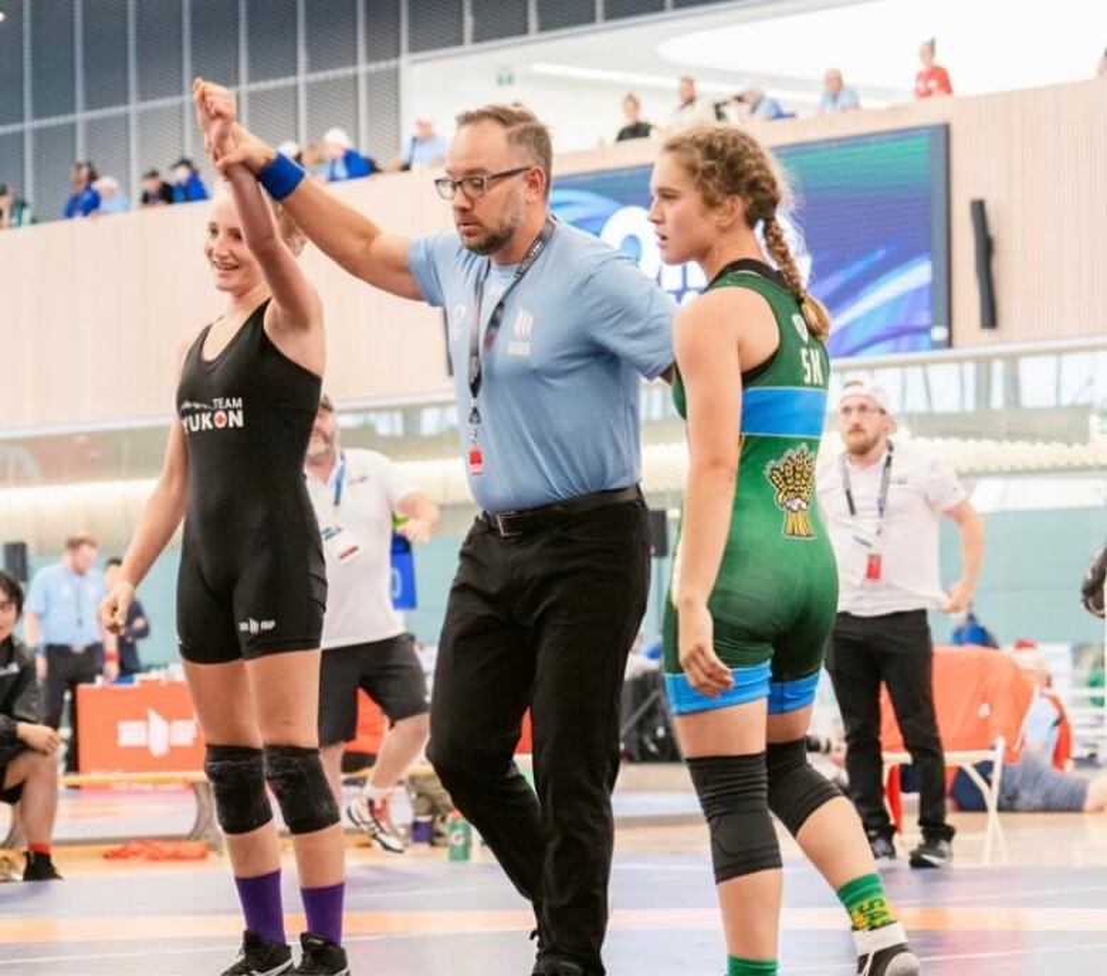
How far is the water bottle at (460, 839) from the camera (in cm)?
1076.6
